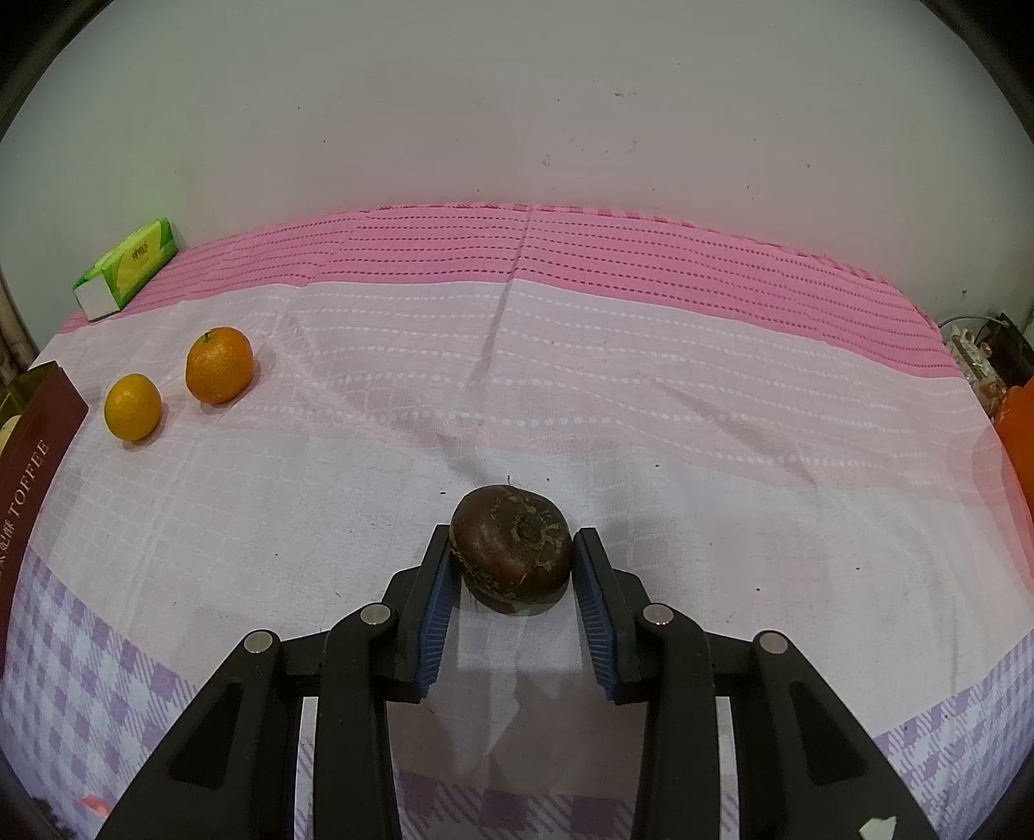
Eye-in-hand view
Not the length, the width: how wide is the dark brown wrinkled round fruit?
1.3in
